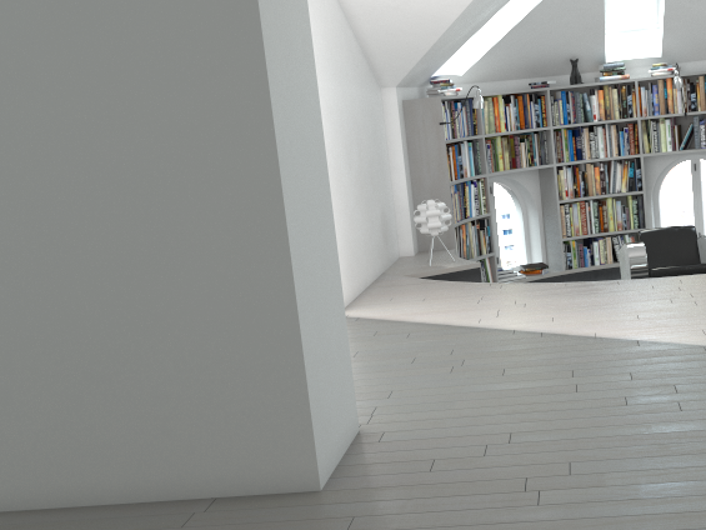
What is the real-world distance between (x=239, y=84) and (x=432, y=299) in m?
3.96

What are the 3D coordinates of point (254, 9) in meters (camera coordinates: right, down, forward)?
(-0.31, -0.80, 3.56)

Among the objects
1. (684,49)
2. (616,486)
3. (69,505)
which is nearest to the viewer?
(616,486)

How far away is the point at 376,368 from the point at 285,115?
2.06 meters

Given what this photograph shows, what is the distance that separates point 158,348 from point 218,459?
428 mm

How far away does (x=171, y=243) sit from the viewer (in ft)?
12.2

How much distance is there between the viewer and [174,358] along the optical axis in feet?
12.4

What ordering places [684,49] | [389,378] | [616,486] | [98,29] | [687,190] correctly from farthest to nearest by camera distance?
[687,190]
[684,49]
[389,378]
[98,29]
[616,486]

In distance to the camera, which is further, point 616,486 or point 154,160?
point 154,160

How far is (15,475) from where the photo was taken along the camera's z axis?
13.0 ft

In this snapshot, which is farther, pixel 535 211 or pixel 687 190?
pixel 687 190

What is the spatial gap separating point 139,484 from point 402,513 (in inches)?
38.9

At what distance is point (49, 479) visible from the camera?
3933 millimetres

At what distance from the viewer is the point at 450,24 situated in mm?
8551

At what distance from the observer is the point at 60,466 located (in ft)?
12.9

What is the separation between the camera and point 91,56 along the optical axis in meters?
3.68

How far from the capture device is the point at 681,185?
112 ft

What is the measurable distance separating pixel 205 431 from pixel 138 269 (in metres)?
0.59

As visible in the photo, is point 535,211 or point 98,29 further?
point 535,211

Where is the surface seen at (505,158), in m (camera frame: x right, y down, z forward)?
(1.52, -1.07, 11.02)

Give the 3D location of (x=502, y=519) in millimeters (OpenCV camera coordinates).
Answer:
(447, 761, 3266)

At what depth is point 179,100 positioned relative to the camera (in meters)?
3.65

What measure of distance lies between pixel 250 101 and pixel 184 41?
0.92ft
